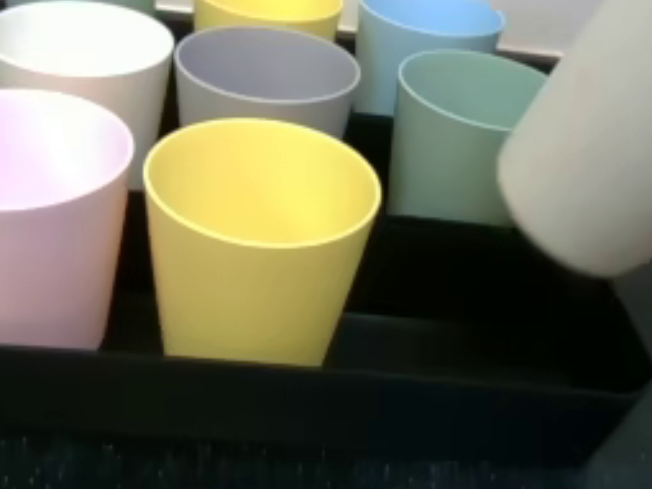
### Depth of the spot at [364, 482] from the viewer? Give it in mm.
Around 284 mm

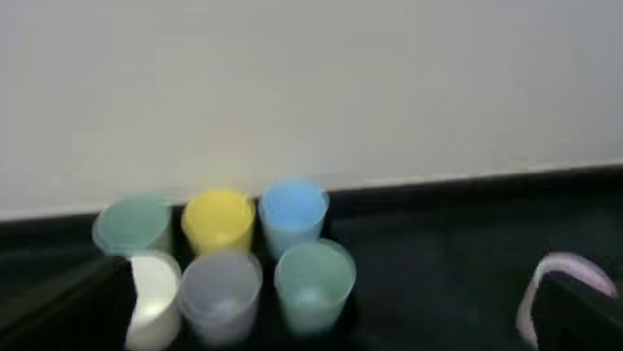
### Depth of the spot at [351, 194] from the viewer? Give it in mm.
Around 567 mm

